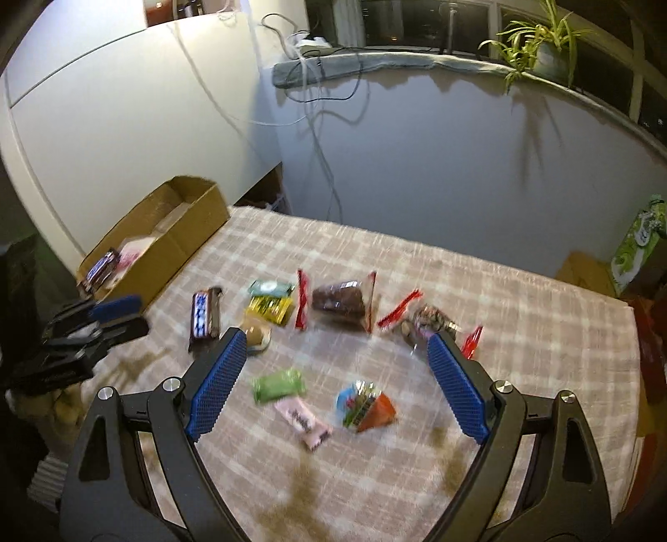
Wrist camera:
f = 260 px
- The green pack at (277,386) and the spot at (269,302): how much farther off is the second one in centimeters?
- 5.4 centimeters.
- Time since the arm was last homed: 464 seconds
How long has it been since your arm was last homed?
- It has been 464 seconds since my arm was last homed.
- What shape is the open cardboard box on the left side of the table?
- Rectangular, like a shallow tray
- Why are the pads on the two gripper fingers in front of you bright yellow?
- The pads on those gripper fingers are blue, not yellow.
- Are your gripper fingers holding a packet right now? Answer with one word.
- No
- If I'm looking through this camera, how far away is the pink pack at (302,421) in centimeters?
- 17.3 centimeters.
